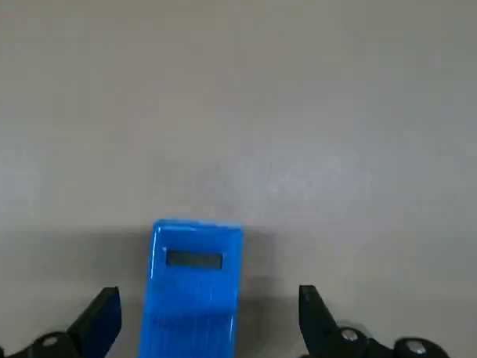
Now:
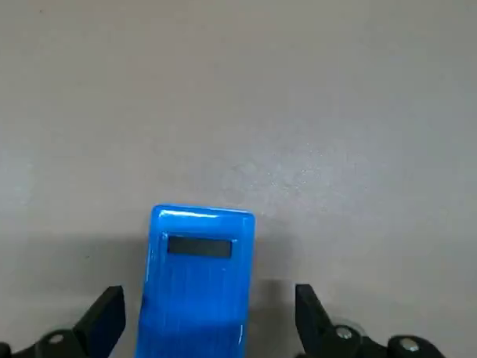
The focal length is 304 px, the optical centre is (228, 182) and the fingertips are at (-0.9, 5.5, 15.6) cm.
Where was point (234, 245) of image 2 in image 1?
[224, 257]
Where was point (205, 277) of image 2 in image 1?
[198, 284]
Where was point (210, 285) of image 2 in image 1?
[203, 291]
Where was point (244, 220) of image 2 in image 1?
[233, 235]
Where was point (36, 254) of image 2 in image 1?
[42, 249]
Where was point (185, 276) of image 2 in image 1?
[180, 284]
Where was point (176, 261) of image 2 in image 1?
[173, 271]
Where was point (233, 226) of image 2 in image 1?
[223, 241]
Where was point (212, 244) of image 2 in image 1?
[205, 256]
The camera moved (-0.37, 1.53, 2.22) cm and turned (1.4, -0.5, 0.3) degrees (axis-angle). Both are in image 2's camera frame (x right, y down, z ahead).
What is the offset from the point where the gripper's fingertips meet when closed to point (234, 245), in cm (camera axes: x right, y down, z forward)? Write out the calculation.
Match in image 1: (224, 257)
Lens distortion: small
Without the rotation = (224, 257) rotated by (-1.4, 0.5, -0.3) degrees = (227, 265)
Parallax in y = 265 - 245 = 20 px
Pixels from centre = 265 - 182 = 83 px
Depth = (focal length × move down - pixels from centre × move ahead) / parallax = (304 × 1.53 - 83 × 2.22) / 20 = (465.12 - 184.26) / 20 = 280.86 / 20 = 14.0 cm
Right of the camera = (x - centre x) × depth / focal length = (234 - 228) × 14.0 / 304 = 0.3 cm
Down from the camera = (y - centre y) × depth / focal length = (245 - 182) × 14.0 / 304 = 2.9 cm
Offset = (right, down, depth) - fingertips = (0.3, 2.9, 14.0) - (-0.9, 5.5, 15.6) = (1.2, -2.6, -1.6) cm
If I closed now, would that point be between the fingertips? no
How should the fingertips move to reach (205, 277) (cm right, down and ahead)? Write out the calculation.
Match in image 1: (198, 284)
Lens distortion: small
Without the rotation = (198, 284) rotated by (-1.4, 0.5, -0.3) degrees = (201, 292)
Parallax in y = 292 - 277 = 15 px
Pixels from centre = 292 - 182 = 110 px
Depth = (focal length × move down - pixels from centre × move ahead) / parallax = (304 × 1.53 - 110 × 2.22) / 15 = (465.12 - 244.2) / 15 = 220.92 / 15 = 14.7 cm
Right of the camera = (x - centre x) × depth / focal length = (205 - 228) × 14.7 / 304 = -1.1 cm
Down from the camera = (y - centre y) × depth / focal length = (277 - 182) × 14.7 / 304 = 4.6 cm
Offset = (right, down, depth) - fingertips = (-1.1, 4.6, 14.7) - (-0.9, 5.5, 15.6) = (-0.2, -0.9, -0.9) cm
If I closed now, would that point be between the fingertips? yes
